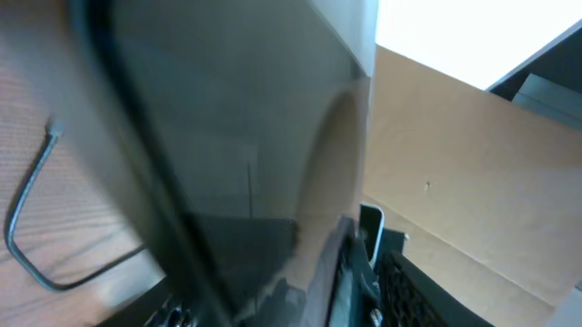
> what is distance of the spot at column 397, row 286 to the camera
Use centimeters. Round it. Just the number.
8
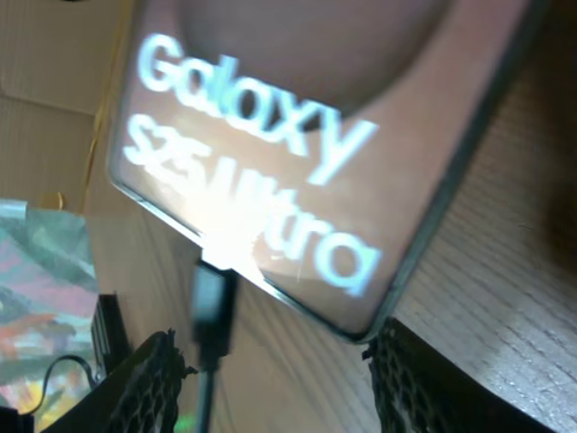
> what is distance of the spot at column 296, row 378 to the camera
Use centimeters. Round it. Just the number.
20
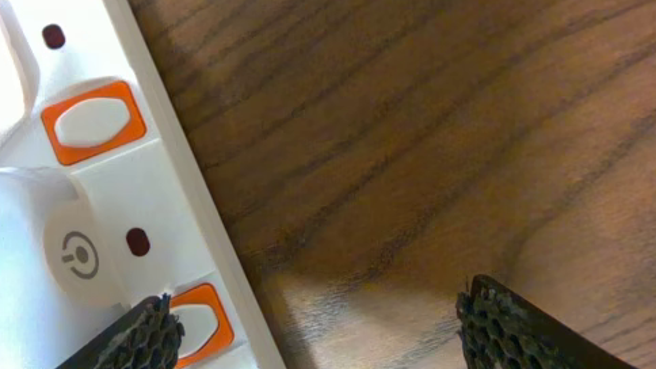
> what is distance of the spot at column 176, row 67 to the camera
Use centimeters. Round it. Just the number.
13
